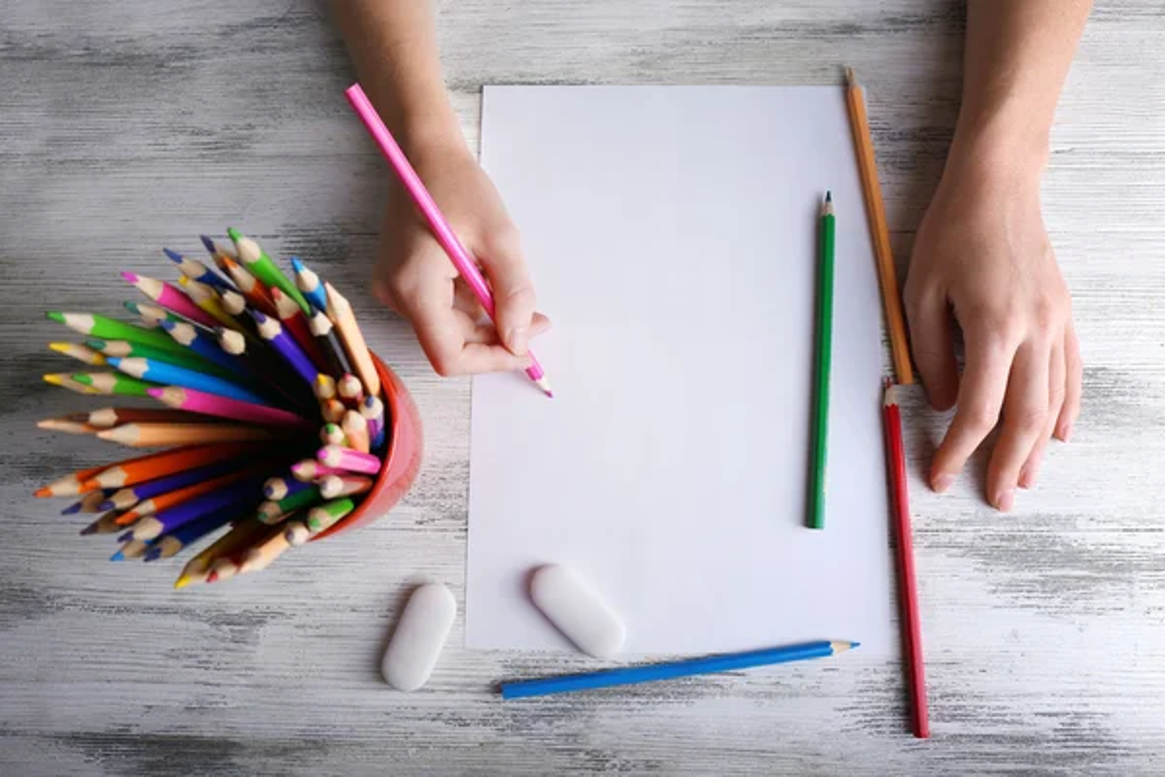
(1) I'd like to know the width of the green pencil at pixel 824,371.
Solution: 6 millimetres.
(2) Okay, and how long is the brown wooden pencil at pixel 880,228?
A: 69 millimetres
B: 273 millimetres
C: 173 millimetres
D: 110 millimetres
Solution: C
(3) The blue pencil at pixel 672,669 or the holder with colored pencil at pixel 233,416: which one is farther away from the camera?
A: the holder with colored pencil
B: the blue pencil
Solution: B
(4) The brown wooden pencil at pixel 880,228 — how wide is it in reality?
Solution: 6 millimetres.
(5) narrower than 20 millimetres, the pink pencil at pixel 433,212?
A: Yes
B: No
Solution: A
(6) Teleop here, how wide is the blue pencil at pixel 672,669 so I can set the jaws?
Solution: 6 millimetres.
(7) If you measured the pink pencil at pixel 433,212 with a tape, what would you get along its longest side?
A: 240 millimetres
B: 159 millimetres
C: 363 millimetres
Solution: B
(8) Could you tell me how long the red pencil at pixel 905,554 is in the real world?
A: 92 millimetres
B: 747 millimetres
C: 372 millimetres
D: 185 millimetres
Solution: D
